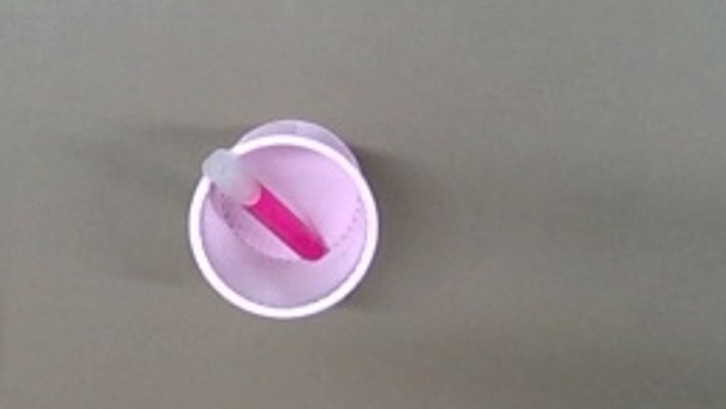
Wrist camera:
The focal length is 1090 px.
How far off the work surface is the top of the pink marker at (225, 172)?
It reaches 4.1 inches.
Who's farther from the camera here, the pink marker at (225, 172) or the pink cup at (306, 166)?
The pink cup, it's more distant.
